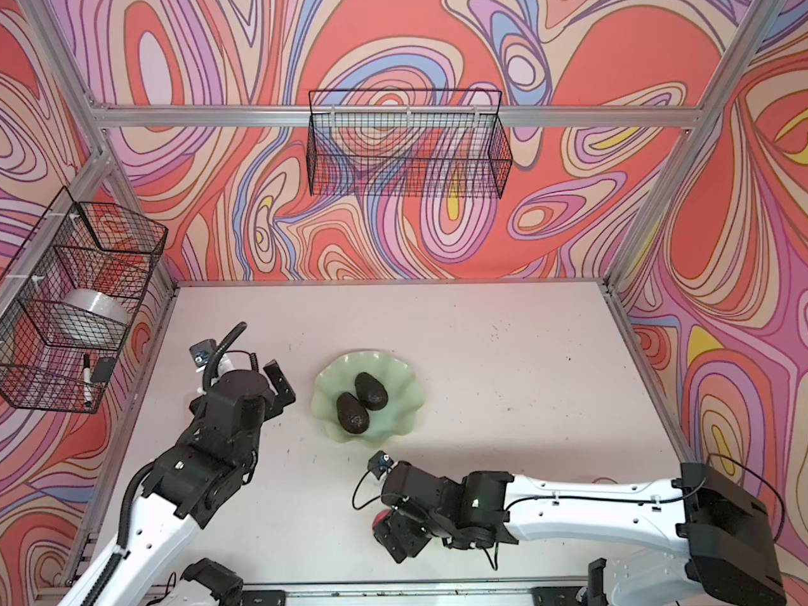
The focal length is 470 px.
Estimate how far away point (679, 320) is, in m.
1.020
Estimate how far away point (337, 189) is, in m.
1.074
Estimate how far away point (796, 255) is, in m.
0.735
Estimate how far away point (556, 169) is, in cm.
104.7
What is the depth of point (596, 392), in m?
1.032
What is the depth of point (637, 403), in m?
1.021
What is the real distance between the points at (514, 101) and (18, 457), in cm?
109.3
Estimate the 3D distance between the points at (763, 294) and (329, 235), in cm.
87.9
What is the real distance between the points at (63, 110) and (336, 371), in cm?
71.0
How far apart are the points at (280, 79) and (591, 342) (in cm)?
90.0
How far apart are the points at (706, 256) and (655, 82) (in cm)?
35.4
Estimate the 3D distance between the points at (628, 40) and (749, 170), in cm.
31.8
